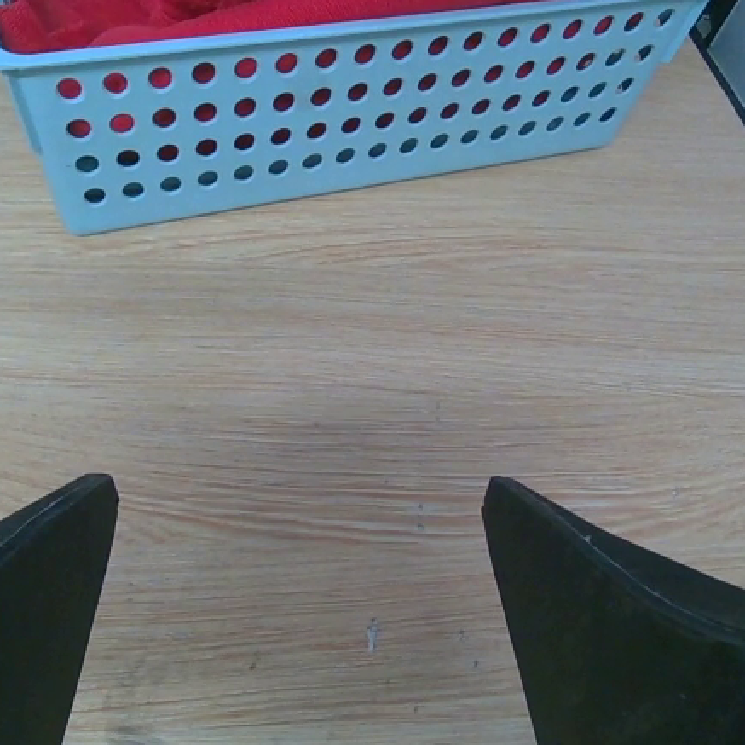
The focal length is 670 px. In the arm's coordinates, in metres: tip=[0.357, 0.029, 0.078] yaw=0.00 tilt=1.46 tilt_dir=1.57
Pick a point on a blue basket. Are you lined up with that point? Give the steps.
Blue basket: pixel (333, 125)
Going straight down, the gripper lands at: (292, 596)
Offset right in the image ≈ 0.012 m
Offset up in the image ≈ 0.172 m
Image right, in the arm's axes = (cos(yaw), sin(yaw)) = (cos(0.00), sin(0.00)) = (1.000, 0.000)
Image up, in the arm's axes = (-sin(yaw), cos(yaw)) = (0.000, 1.000)
Move = offset right × image right + offset up × image up = 0.012 × (1.000, 0.000) + 0.172 × (0.000, 1.000) = (0.012, 0.172) m
Target = tip + move = (0.357, 0.029) + (0.012, 0.172) = (0.369, 0.201) m
Distance to move = √(0.012² + 0.172²) = 0.172 m
Lined up (within 0.02 m)? 0.172 ≥ 0.02, so no
